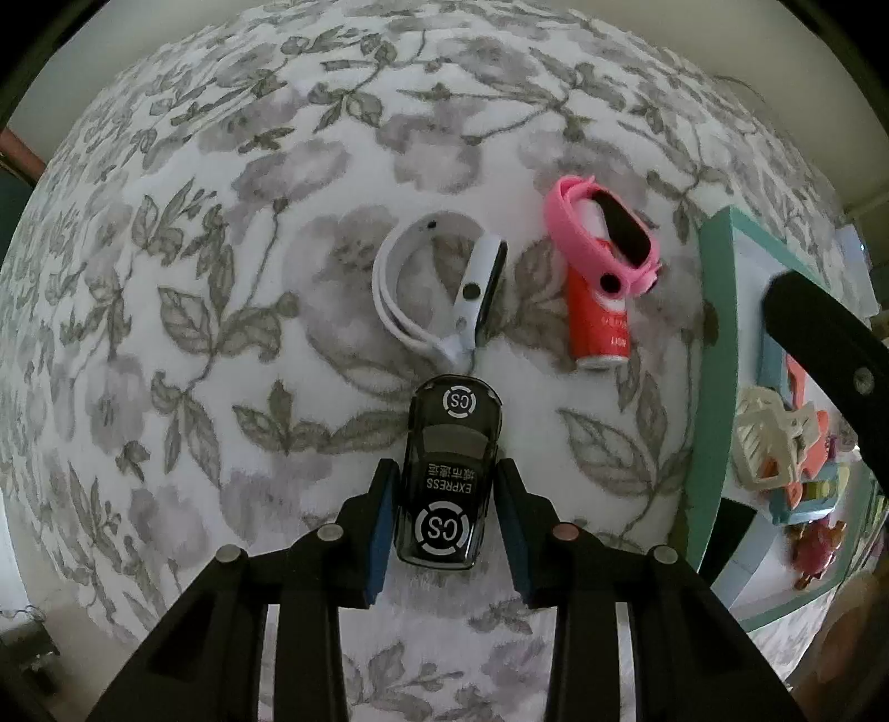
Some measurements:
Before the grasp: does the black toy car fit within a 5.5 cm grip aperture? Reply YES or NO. YES.
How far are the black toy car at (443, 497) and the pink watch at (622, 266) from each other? That's roughly 10.2 cm.
